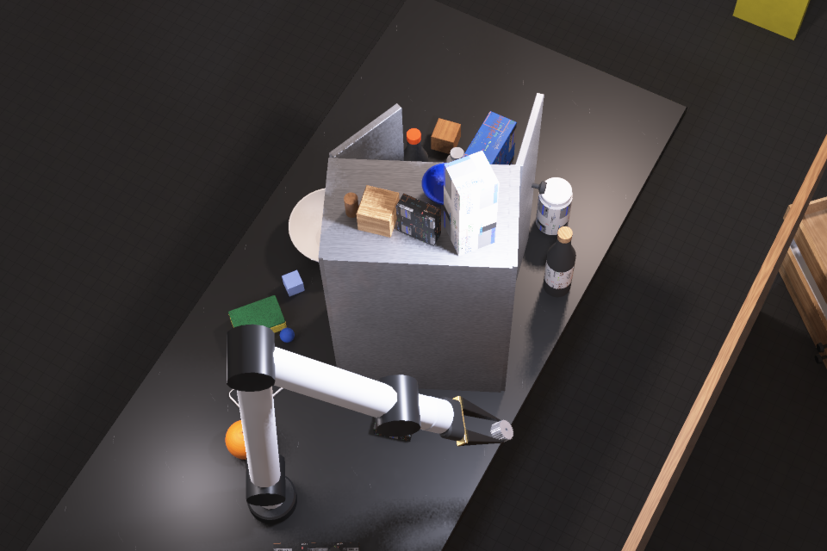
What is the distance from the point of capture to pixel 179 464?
2.842 m

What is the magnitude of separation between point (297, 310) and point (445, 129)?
0.539m

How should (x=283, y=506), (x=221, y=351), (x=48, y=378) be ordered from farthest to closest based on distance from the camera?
(x=48, y=378)
(x=221, y=351)
(x=283, y=506)

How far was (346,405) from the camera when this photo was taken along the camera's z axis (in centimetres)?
228.1

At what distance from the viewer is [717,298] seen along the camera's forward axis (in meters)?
3.847

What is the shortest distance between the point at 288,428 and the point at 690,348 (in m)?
1.363

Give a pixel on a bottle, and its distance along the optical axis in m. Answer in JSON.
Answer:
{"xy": [560, 264], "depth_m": 2.875}

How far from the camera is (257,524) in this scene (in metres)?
2.780

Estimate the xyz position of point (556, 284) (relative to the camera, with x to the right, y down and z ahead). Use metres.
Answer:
(0.303, 0.019, 2.950)

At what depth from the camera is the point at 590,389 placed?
3.728m

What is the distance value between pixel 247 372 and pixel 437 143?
1155 mm

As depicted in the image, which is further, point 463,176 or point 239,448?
point 239,448

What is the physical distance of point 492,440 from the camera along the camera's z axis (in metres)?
2.499

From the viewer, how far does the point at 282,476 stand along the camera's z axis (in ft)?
8.779

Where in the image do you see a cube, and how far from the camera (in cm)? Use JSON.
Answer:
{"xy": [293, 283], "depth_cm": 298.9}

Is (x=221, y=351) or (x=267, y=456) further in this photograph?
(x=221, y=351)

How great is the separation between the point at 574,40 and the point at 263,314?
5.706ft

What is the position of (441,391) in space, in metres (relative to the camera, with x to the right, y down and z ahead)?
(0.059, 0.242, 2.905)

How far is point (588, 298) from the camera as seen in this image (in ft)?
12.646
